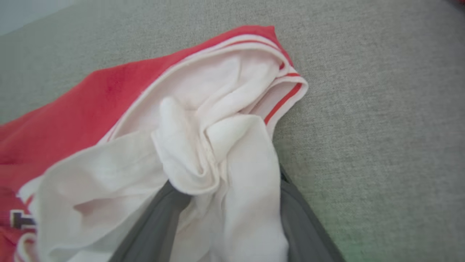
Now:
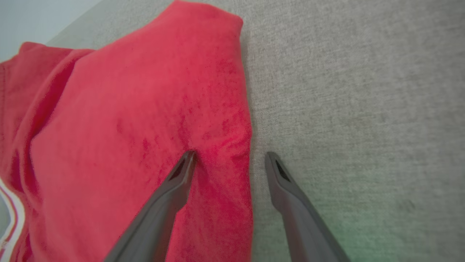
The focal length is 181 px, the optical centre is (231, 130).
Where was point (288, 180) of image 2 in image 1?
on the gripper
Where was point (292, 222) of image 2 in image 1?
on the gripper
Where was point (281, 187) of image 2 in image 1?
on the gripper
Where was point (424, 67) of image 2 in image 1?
[356, 149]
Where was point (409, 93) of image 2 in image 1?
[343, 174]
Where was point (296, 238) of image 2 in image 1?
on the gripper
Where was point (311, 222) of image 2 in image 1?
on the gripper
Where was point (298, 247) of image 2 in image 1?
on the gripper
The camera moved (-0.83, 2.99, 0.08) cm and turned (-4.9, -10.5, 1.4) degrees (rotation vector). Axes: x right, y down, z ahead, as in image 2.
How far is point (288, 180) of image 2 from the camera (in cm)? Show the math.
In image 1: it moves with the camera, so can't triangulate
Depth by eye ~ 8.4 cm
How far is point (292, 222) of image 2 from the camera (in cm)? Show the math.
In image 1: it moves with the camera, so can't triangulate
Depth by eye ~ 7.2 cm
